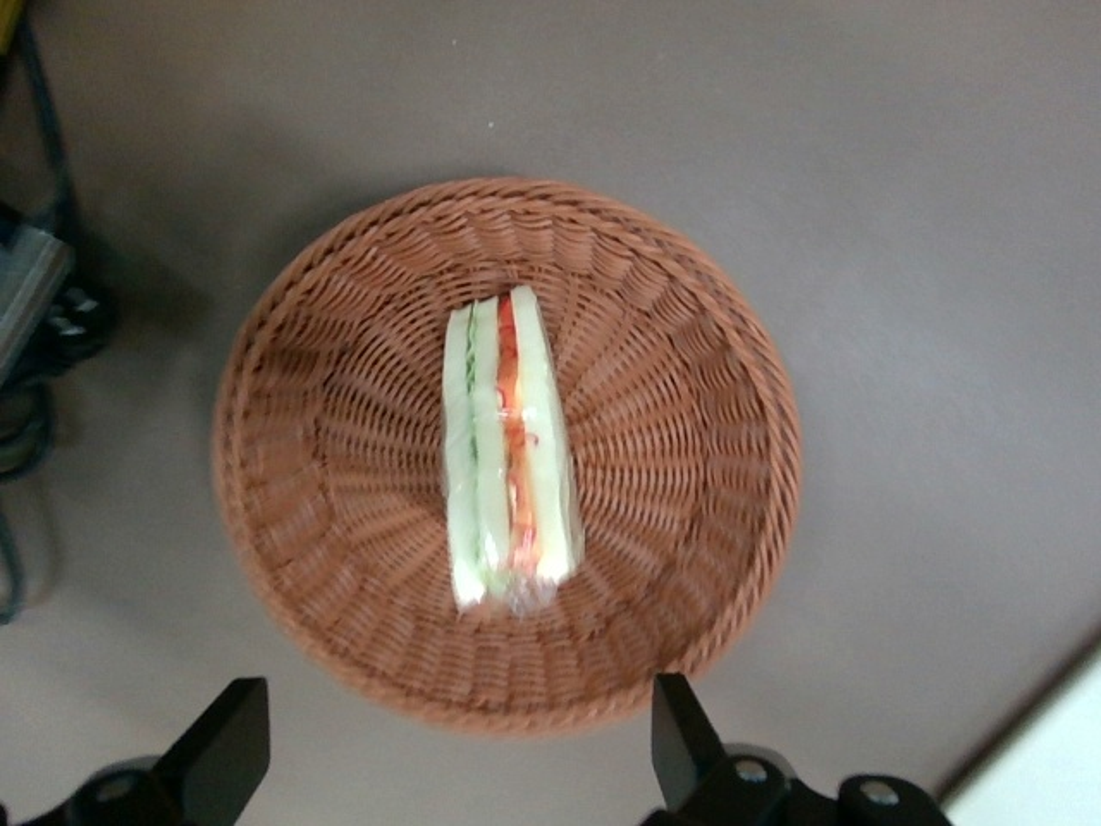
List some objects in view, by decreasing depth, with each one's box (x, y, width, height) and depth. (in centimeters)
- brown wicker basket: [213, 179, 587, 556], 36.1 cm
- wrapped sandwich: [442, 286, 141, 328], 26.8 cm

